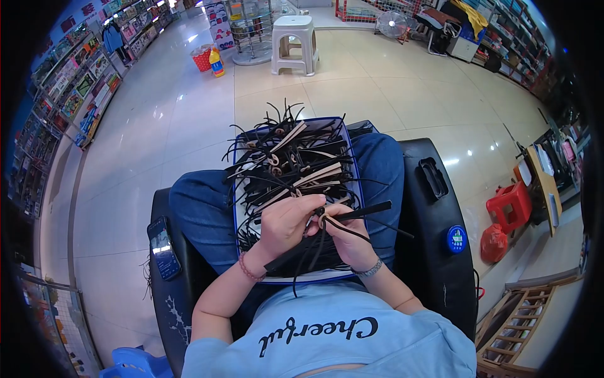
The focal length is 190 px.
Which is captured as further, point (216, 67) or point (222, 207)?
point (216, 67)

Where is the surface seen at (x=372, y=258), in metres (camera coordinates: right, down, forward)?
(0.117, 0.112, 0.294)

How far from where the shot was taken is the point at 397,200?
0.417 meters

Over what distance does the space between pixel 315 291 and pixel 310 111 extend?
1121mm

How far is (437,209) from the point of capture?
398 millimetres

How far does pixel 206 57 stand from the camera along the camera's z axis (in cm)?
141.8

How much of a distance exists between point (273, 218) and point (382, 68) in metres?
1.954

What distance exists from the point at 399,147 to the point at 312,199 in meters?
0.292

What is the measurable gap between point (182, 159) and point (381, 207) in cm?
127.5

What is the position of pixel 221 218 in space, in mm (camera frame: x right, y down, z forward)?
(-176, 60, 396)

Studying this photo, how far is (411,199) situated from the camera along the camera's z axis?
43.8cm

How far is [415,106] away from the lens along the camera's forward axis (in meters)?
1.339

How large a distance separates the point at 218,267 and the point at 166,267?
0.464ft

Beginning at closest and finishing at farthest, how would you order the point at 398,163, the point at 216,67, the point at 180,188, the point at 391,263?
the point at 180,188
the point at 398,163
the point at 391,263
the point at 216,67

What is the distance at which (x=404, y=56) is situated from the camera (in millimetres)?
1485

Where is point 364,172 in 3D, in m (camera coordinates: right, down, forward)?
(0.138, -0.041, 0.414)

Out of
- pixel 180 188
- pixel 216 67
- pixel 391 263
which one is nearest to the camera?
pixel 180 188

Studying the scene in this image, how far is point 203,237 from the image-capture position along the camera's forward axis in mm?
383

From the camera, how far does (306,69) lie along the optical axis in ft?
4.415

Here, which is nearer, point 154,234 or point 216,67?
point 154,234

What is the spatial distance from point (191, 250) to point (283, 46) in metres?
1.784

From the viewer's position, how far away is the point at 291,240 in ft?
0.879

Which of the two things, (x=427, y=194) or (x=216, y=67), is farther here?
(x=216, y=67)
